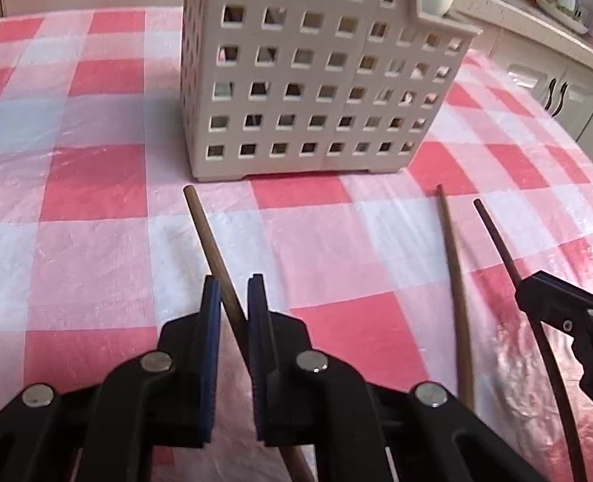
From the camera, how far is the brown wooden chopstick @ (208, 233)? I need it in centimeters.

16.9 centimeters.

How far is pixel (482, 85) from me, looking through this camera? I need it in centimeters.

Estimated at 41.1 centimeters.

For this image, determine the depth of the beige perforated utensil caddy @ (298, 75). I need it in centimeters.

Close to 16.1 centimeters.

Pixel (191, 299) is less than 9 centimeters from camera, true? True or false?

False.

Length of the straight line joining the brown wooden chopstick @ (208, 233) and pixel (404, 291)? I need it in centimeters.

About 10.0 centimeters, straight-line.

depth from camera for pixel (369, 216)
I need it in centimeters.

Roughly 21.4 centimeters.

